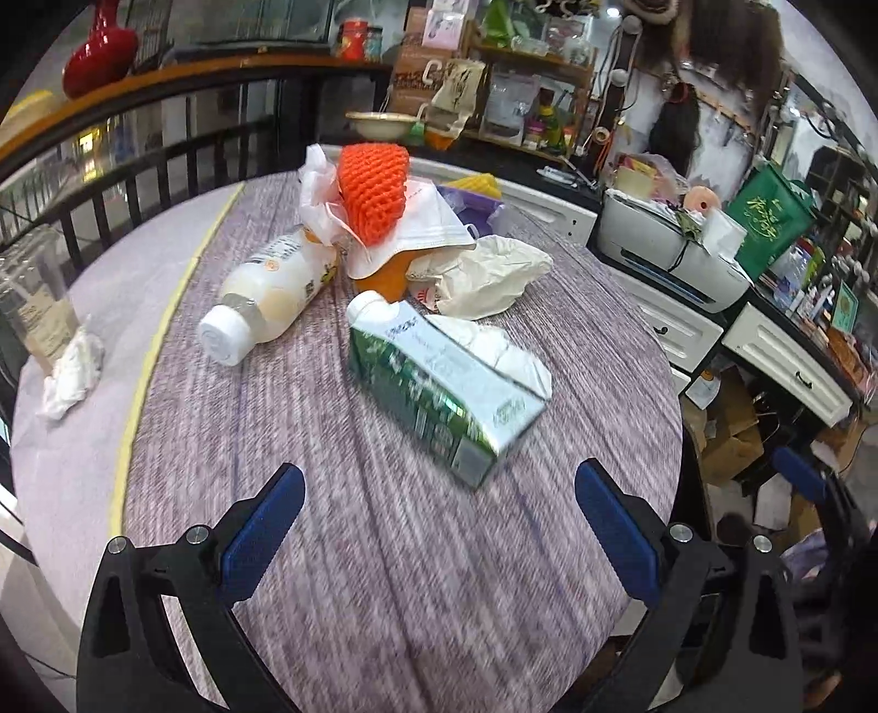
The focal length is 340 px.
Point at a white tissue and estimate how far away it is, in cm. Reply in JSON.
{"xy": [486, 343], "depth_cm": 23.8}
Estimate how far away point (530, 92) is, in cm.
66.2
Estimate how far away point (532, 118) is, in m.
0.74
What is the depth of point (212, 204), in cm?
41.8
